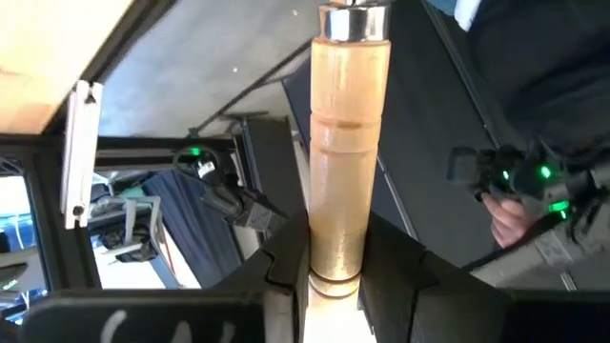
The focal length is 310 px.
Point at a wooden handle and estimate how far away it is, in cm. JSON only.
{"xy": [348, 63], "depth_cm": 6.6}
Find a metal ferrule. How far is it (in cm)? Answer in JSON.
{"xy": [353, 24], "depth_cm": 6.3}
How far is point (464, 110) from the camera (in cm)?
157.6
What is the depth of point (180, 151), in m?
0.491
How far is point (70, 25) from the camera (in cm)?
21.8
